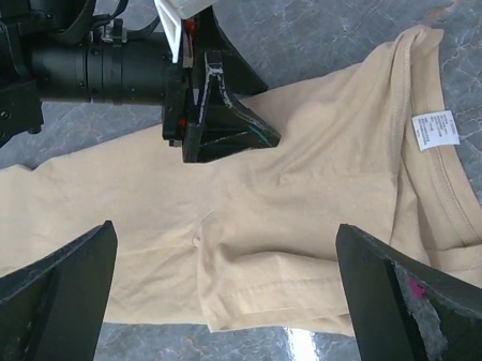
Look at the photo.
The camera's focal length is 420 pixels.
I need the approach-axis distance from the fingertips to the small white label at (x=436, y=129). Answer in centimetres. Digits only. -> 16.1
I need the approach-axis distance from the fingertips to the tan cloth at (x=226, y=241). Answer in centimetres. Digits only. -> 12.9
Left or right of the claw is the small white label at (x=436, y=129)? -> right
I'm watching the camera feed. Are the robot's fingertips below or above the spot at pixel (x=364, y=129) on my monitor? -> below
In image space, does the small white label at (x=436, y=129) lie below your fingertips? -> no
